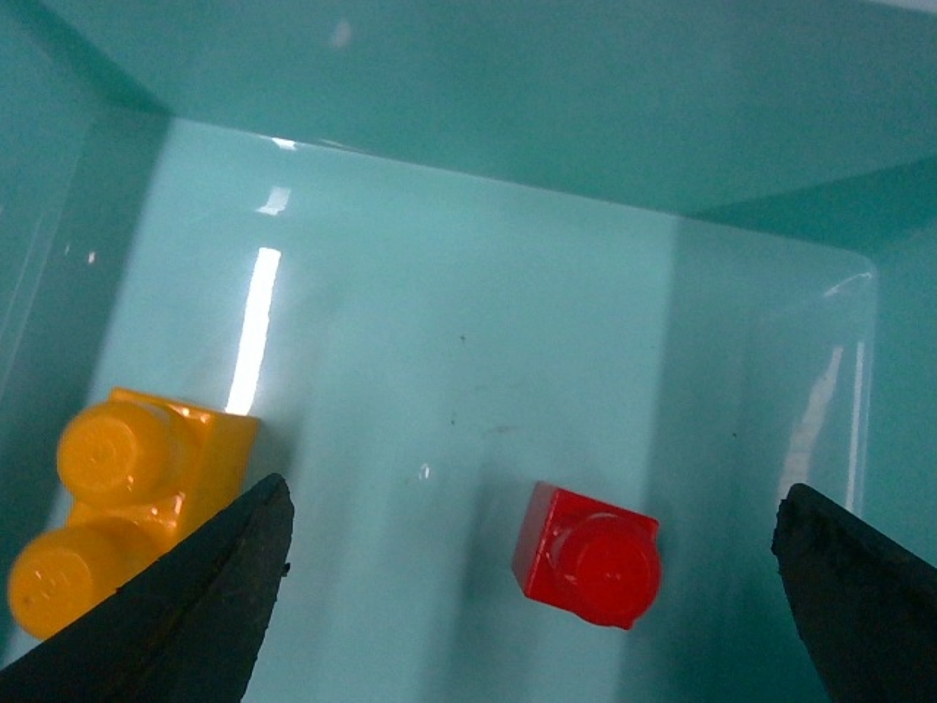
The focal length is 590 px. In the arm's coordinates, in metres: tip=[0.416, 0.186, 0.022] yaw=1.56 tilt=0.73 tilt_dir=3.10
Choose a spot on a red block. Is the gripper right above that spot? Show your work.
Red block: pixel (590, 555)
Where the gripper would land: (496, 493)
Gap right in the picture ≈ 0.020 m
Gap up in the picture ≈ -0.014 m
Picture right, in the arm's axes = (cos(yaw), sin(yaw)) = (cos(1.56), sin(1.56)) = (0.011, 1.000)
Picture up, in the arm's axes = (-sin(yaw), cos(yaw)) = (-1.000, 0.011)
Move = gap right × picture right + gap up × picture up = 0.020 × (0.011, 1.000) + (-0.014) × (-1.000, 0.011) = (0.014, 0.020) m
Target = tip + move = (0.416, 0.186) + (0.014, 0.020) = (0.430, 0.206) m
Length of the move = √(0.014² + 0.020²) = 0.024 m
Lined up (within 0.02 m)? 0.024 ≥ 0.02, so no
